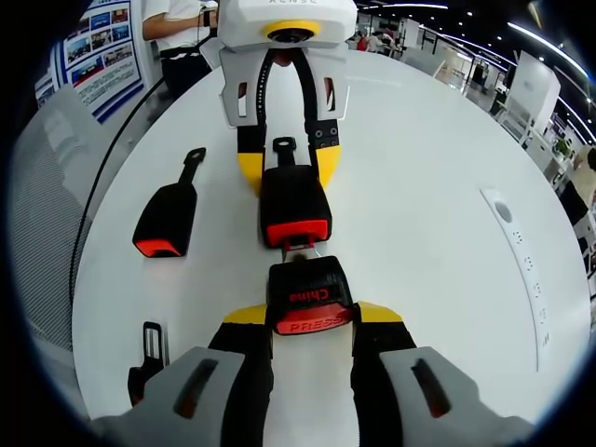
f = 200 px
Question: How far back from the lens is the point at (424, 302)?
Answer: 12.7 cm

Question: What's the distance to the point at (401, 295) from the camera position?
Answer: 13.2 cm

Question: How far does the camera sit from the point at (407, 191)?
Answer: 19.3 cm

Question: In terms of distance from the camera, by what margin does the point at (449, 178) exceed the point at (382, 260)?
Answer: 6.1 cm

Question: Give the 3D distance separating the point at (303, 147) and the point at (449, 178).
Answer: 20.3 cm

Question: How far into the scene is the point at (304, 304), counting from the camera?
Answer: 10.7 cm

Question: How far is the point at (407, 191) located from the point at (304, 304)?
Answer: 16.4 cm

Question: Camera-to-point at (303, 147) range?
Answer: 23.1 cm

